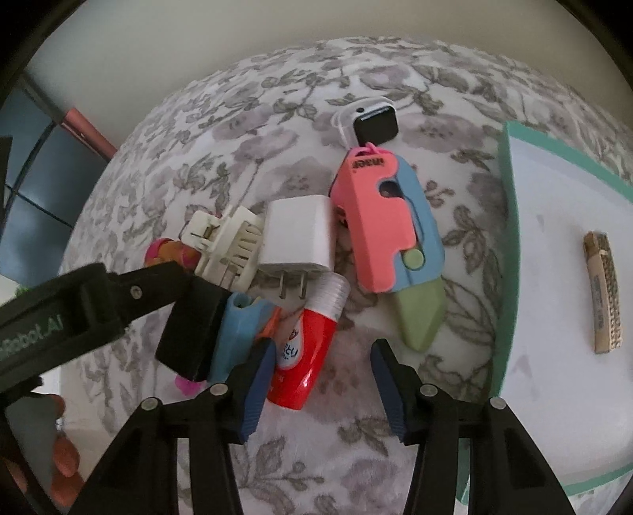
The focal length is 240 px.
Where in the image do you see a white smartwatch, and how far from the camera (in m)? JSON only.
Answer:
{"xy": [372, 121], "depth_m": 0.143}

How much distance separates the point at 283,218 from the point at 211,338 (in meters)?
0.075

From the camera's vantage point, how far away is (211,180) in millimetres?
205

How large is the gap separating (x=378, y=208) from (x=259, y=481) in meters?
0.173

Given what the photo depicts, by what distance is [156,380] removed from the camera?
0.510 feet

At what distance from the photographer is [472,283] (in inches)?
4.57

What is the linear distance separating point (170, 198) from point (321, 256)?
0.207 metres

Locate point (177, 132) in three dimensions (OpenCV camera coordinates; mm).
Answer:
(-235, -240, 293)

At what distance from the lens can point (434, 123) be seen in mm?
155

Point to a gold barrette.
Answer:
(603, 293)

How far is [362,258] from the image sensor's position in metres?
0.112

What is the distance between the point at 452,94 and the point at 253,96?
24.5 cm

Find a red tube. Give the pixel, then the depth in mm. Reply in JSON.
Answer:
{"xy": [305, 357], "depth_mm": 112}

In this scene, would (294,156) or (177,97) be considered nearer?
(294,156)

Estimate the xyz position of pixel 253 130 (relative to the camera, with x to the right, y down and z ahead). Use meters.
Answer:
(-0.070, -0.154, 0.211)

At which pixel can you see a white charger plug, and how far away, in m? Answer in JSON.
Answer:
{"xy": [299, 238], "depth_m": 0.125}

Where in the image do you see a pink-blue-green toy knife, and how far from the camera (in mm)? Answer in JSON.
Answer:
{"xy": [392, 226], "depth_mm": 108}

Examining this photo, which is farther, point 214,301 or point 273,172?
point 273,172

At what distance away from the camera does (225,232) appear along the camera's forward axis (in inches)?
4.96

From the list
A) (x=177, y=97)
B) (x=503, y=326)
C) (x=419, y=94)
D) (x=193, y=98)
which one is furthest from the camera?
(x=177, y=97)

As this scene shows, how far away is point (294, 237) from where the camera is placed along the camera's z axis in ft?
0.414

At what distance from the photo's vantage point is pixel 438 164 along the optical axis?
14.4cm
